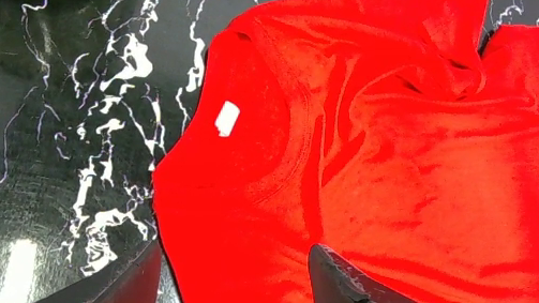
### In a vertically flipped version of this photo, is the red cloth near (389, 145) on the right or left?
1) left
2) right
2

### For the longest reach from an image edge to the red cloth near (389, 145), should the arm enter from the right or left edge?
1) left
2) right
1

